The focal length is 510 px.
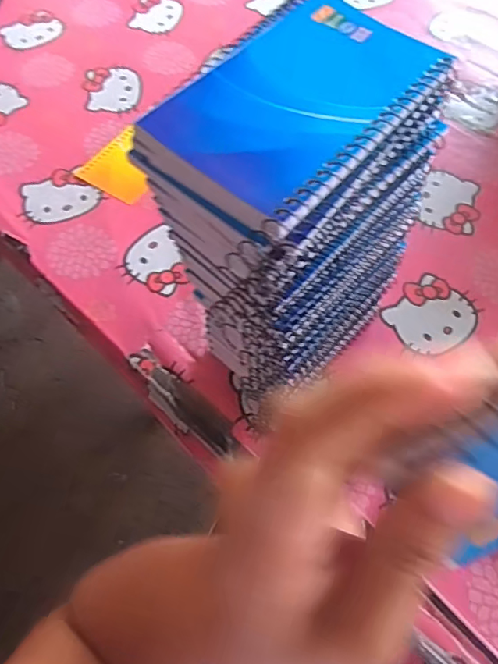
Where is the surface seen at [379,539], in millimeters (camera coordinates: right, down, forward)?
(33, 51, 129)

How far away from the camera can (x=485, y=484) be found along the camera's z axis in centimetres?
12.1

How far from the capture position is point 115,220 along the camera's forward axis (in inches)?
20.71

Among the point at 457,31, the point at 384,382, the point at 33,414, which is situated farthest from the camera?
the point at 33,414

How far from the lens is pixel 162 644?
26.6cm

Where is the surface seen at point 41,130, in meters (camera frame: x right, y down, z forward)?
(-0.238, -0.234, 0.598)

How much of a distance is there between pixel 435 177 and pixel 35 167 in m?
0.44

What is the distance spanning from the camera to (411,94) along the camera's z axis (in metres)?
0.22

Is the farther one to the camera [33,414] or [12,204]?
[33,414]

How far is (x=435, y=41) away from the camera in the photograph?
2.136ft

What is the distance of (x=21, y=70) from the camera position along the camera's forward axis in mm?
647

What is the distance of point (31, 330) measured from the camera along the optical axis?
4.858ft

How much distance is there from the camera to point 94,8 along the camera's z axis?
70.8 cm

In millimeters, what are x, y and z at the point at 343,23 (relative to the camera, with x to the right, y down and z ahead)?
(47, -152, 244)

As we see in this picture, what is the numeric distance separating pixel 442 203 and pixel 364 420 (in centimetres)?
47.4

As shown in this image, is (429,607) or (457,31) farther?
(457,31)

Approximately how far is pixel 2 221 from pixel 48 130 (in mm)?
137

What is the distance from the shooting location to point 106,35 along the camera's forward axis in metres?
0.68

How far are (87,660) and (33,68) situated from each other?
0.66 meters

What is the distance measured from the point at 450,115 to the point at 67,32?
51.4cm

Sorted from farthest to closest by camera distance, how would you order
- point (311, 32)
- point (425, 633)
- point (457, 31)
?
point (457, 31) → point (425, 633) → point (311, 32)

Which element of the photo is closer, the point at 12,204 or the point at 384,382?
the point at 384,382

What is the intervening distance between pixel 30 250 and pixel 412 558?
1.578 ft
